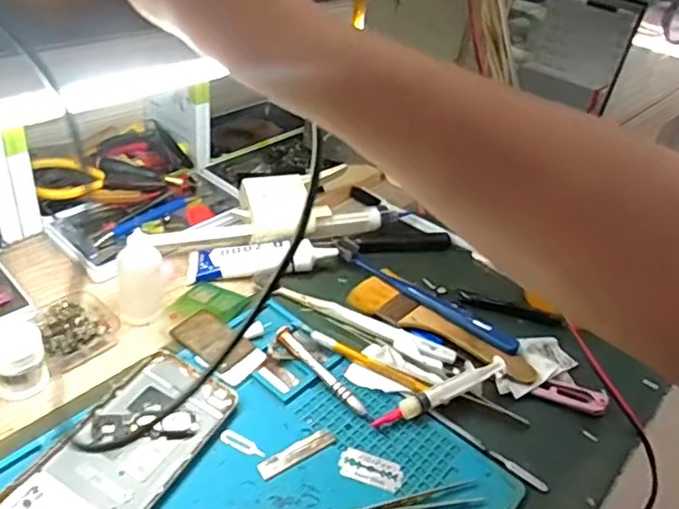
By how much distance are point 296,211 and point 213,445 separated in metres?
0.238

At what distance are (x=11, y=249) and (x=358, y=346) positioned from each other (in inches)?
12.77

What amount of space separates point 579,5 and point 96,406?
3.682 ft

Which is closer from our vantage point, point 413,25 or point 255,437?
point 255,437

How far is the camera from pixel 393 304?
21.11 inches

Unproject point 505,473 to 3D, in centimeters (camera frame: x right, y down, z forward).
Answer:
(11.2, 14.8, 41.9)

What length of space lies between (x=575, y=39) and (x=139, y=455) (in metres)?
1.145

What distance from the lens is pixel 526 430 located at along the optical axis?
0.449 meters

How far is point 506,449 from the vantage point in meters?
0.434

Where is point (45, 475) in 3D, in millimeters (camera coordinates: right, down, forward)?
(-179, 134, 364)

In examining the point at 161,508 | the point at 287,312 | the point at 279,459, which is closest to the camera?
the point at 161,508

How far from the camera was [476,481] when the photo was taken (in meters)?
0.411

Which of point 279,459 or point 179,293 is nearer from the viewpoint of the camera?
point 279,459

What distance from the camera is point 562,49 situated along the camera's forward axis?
1.233 meters

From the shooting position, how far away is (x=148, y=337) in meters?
0.472

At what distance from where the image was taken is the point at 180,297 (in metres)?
0.517

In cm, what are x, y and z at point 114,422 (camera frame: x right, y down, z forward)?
(-15.0, 11.1, 39.8)

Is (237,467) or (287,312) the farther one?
(287,312)

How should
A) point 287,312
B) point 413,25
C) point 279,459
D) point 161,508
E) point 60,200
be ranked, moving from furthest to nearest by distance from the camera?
point 413,25, point 60,200, point 287,312, point 279,459, point 161,508

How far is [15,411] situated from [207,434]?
135 millimetres

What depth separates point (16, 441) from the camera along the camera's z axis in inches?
15.41

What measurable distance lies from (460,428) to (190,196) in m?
0.378

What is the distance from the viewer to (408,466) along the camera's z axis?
1.359 ft
